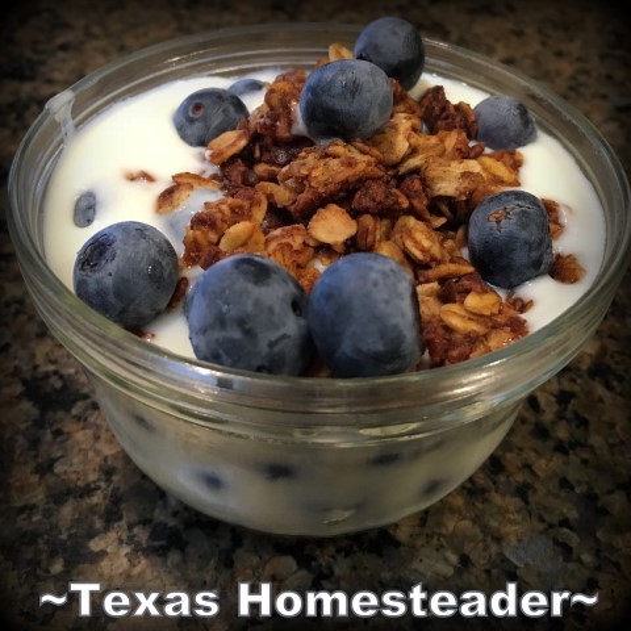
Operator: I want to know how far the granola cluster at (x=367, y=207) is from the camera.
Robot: 18.3 centimeters
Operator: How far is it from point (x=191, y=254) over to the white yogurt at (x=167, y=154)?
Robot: 2.8 centimeters
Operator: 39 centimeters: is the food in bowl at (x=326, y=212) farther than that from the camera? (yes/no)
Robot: no
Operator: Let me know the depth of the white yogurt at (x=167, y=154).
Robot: 20.3 centimeters
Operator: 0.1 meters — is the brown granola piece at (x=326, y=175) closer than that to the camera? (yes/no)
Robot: no
